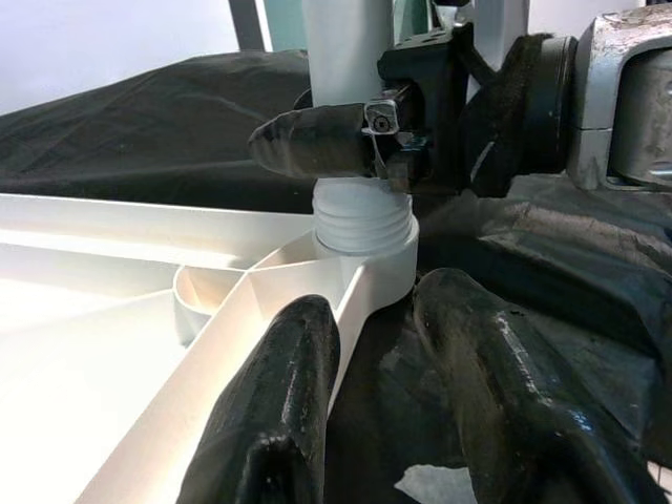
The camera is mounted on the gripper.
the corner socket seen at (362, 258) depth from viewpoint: 0.19 m
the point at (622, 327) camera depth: 0.18 m
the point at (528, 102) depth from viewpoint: 0.13 m
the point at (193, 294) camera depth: 0.20 m
